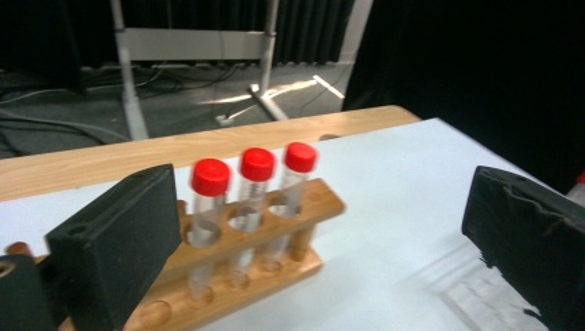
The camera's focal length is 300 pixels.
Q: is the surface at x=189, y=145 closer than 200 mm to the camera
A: no
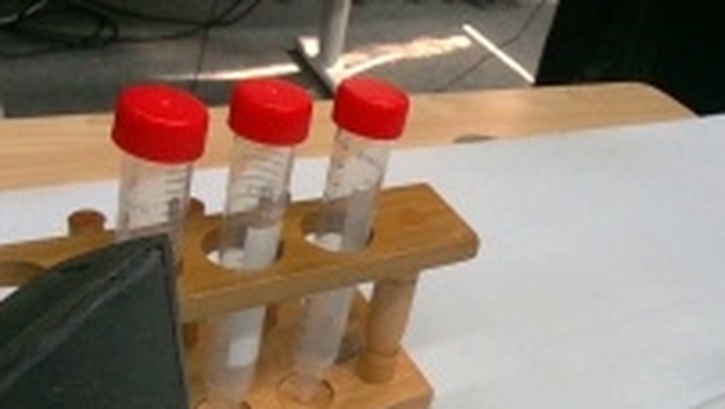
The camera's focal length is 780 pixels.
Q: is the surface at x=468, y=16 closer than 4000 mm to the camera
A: yes
